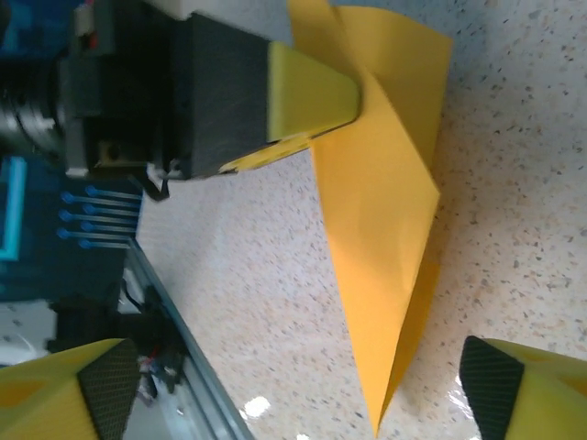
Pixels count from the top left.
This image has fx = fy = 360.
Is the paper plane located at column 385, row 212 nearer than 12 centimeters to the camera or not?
no

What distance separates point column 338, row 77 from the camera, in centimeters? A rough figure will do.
14 centimeters

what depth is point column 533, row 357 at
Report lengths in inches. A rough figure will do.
3 inches

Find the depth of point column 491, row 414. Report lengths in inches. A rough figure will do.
3 inches

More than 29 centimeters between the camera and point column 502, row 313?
no

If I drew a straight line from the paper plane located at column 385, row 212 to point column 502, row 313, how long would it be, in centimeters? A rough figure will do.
7 centimeters

